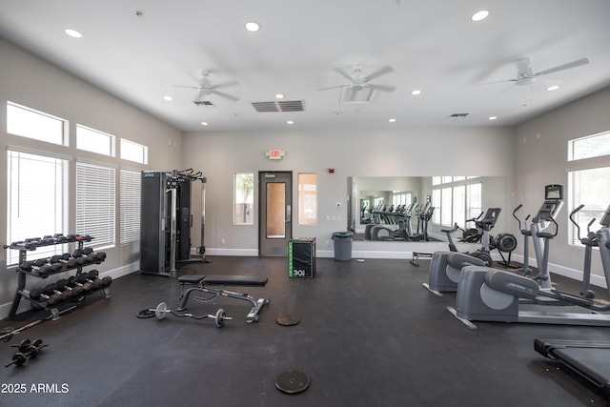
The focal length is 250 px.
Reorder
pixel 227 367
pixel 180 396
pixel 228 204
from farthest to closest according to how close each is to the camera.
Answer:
pixel 228 204 > pixel 227 367 > pixel 180 396

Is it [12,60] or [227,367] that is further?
[12,60]

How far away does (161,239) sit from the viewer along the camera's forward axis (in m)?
4.94

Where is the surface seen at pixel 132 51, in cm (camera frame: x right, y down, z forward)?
(-223, -195, 327)

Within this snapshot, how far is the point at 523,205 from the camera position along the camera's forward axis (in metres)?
6.05

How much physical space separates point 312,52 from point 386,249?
4947mm

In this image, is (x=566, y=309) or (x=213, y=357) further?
(x=566, y=309)

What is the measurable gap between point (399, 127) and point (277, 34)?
4.42 meters

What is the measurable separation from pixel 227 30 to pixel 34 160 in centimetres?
312

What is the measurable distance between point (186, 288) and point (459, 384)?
3901mm

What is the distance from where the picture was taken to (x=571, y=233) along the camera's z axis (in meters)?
4.84

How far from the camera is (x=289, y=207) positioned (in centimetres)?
675

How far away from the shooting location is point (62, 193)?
3781 mm

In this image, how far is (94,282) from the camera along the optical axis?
3.57 metres

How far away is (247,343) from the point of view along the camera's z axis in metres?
2.56

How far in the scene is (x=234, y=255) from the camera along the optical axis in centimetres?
673

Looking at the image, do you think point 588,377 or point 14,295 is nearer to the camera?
point 588,377

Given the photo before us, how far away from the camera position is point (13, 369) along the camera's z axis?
7.00 feet

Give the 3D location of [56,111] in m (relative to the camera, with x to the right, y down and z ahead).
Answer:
(-3.57, -1.33, 3.65)

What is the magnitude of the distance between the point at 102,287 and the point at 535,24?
248 inches

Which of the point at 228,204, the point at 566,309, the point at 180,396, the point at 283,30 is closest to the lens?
the point at 180,396

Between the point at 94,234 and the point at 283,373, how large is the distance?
415 centimetres

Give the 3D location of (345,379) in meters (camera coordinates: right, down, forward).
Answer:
(0.32, 1.41, 2.03)
